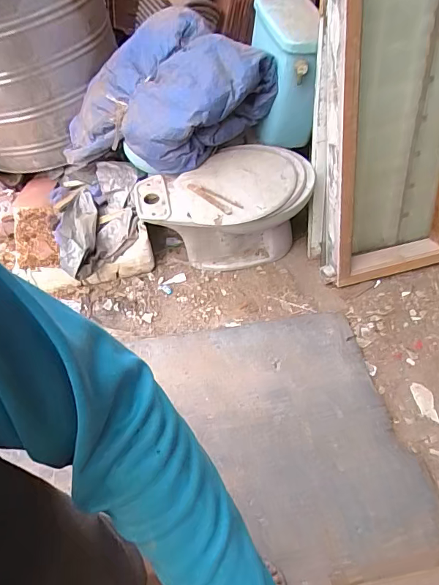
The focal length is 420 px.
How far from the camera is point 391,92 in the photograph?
4.562 ft

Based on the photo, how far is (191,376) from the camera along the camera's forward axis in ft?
4.547

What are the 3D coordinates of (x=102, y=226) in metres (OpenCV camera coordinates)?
(-0.448, -0.254, 1.600)

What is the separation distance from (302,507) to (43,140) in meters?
1.758

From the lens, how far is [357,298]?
1.604 m

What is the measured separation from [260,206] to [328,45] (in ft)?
1.706

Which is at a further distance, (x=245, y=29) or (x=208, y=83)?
(x=245, y=29)

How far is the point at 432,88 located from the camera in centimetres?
142.1

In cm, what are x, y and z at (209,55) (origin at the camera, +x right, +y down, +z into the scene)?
(-3.2, -75.8, 133.0)

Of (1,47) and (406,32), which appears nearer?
(406,32)

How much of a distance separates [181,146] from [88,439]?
121.3 cm

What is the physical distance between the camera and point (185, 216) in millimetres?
1377

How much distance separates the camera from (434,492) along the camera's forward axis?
117.7 cm

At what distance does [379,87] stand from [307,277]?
69.7 centimetres

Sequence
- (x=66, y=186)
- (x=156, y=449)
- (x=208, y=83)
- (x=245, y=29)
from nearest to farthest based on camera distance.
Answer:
(x=156, y=449), (x=208, y=83), (x=66, y=186), (x=245, y=29)

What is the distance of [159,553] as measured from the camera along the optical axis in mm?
284

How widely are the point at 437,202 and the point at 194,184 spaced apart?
987 millimetres

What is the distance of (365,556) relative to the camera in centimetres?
105.4

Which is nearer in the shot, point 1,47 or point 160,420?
point 160,420

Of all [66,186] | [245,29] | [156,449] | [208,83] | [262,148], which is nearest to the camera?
[156,449]

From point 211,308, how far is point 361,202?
2.285ft

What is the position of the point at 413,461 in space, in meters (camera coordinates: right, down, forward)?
(0.571, 0.500, 1.229)

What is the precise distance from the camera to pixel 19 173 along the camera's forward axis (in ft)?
6.328
